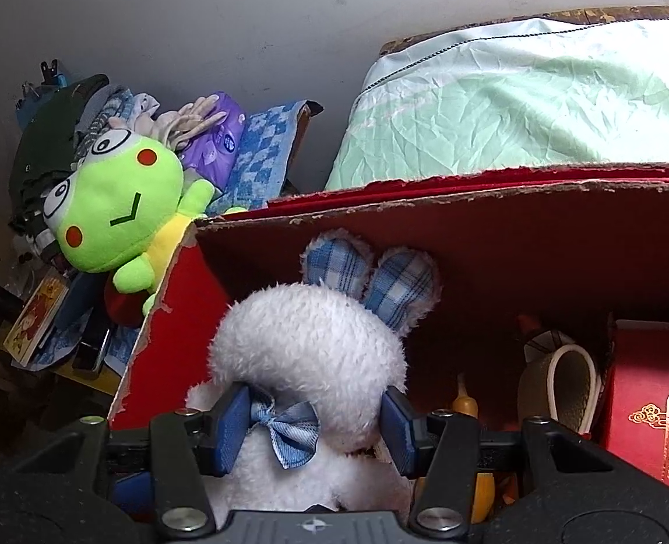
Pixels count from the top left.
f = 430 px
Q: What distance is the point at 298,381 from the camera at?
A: The point at 298,381 sits 13.9 centimetres from the camera.
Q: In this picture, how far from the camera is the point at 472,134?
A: The point at 472,134 lies at roughly 34.6 centimetres from the camera.
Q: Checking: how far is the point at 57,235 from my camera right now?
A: The point at 57,235 appears at a camera distance of 33.6 centimetres.
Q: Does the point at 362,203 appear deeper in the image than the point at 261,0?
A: No
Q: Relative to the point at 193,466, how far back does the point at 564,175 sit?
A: Behind the point at 193,466, at a greater camera distance, sits the point at 564,175, by 6.2 centimetres.
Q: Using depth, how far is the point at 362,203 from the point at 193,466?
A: The Euclidean distance from the point at 362,203 to the point at 193,466 measures 12.7 centimetres.
